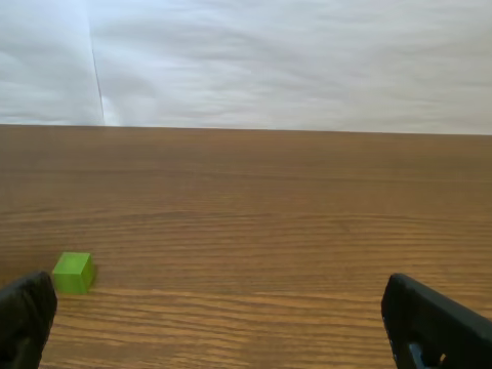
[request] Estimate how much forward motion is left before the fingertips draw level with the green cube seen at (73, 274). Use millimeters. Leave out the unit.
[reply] 153
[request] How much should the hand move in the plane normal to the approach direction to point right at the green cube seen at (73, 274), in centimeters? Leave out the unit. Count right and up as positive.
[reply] [-13.3, -13.8]
